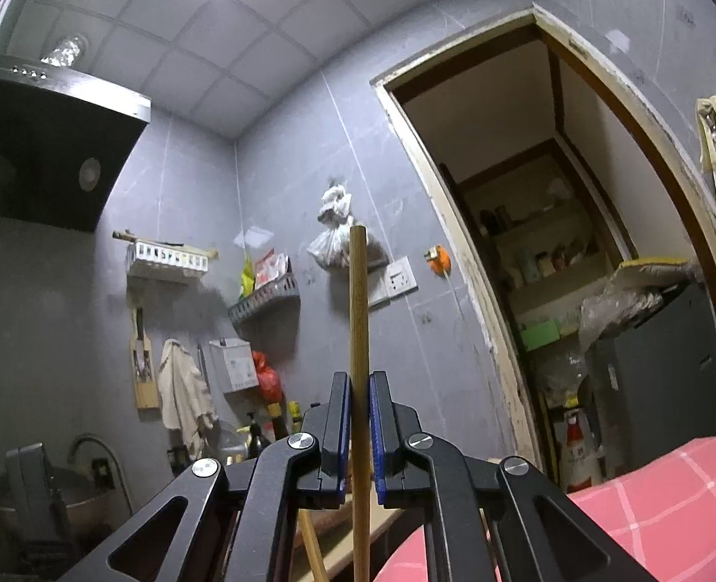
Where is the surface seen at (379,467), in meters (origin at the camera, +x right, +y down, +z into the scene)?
(0.006, 0.047, 0.073)

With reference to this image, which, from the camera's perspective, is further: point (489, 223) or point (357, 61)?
point (489, 223)

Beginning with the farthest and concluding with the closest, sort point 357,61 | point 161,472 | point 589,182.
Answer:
point 589,182
point 357,61
point 161,472

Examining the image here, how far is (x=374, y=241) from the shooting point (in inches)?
32.79

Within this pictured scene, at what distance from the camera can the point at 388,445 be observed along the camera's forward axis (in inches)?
3.07

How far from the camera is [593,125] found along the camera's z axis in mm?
1042

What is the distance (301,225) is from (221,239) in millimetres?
350

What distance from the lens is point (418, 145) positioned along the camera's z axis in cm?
84.9

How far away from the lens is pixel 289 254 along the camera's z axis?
1061 mm

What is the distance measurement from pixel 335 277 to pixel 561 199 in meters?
1.694

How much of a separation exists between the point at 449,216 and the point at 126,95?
34.43 inches

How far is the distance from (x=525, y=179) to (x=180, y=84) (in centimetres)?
214.0

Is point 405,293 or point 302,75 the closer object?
point 405,293

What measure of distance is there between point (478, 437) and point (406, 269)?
47.1 centimetres

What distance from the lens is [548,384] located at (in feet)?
5.199

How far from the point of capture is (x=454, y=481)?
62 mm

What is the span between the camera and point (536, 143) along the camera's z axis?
1.736m

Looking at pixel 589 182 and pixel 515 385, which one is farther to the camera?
pixel 589 182

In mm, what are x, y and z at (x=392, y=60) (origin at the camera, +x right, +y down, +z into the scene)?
(133, -876, 935)

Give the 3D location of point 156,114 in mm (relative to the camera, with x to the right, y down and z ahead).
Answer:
(-908, -812, 1016)

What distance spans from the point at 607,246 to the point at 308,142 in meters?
1.786

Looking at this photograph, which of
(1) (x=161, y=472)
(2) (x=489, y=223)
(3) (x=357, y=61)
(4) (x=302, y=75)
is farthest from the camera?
(2) (x=489, y=223)

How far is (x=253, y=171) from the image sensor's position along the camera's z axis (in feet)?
4.155
